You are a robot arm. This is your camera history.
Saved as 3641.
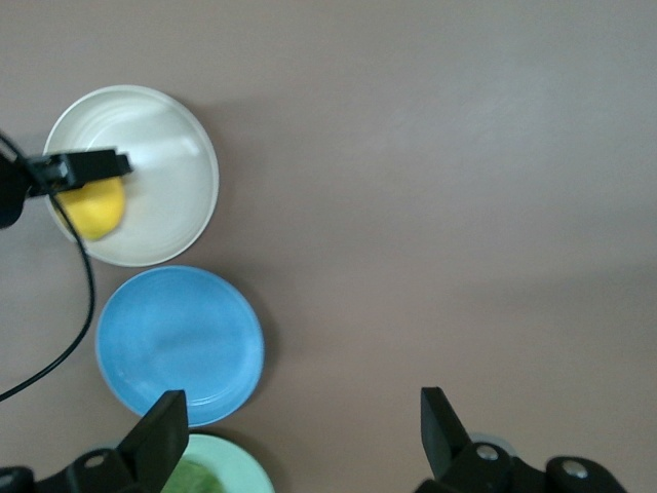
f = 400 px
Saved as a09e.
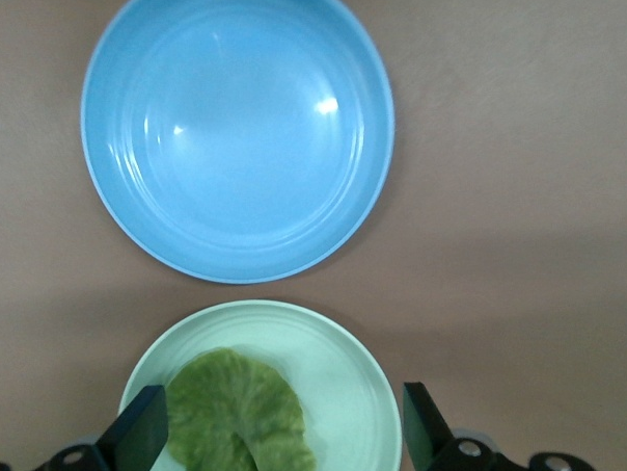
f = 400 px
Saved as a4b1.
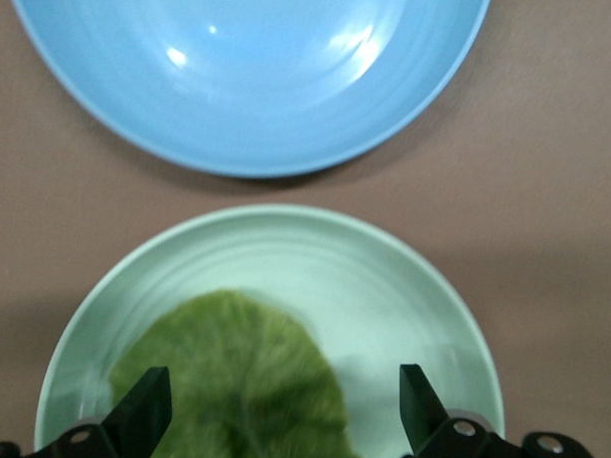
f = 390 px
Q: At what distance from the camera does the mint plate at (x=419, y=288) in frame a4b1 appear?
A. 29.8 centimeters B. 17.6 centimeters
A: B
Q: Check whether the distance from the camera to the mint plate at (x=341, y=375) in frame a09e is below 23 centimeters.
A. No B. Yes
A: A
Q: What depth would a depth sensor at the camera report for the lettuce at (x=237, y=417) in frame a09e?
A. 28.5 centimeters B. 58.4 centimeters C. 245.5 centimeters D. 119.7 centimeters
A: A
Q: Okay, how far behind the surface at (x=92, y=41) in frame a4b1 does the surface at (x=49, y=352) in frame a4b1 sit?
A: 2.8 centimeters
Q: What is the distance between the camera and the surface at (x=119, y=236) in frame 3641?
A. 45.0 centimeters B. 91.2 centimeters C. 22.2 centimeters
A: A
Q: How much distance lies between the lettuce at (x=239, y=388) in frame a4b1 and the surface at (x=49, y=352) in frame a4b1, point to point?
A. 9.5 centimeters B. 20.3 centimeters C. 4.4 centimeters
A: A
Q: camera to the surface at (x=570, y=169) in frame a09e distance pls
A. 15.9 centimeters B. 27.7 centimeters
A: B
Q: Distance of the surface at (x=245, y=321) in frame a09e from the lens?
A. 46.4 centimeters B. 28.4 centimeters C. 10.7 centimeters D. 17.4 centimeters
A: B
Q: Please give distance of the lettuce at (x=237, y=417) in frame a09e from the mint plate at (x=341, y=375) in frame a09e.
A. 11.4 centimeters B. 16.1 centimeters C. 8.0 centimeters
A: C
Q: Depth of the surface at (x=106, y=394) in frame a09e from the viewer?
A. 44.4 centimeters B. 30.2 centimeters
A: B
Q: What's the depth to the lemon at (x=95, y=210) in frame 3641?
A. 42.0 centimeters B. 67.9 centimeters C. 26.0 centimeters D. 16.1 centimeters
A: A
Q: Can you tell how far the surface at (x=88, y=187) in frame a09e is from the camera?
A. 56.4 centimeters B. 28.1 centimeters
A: B
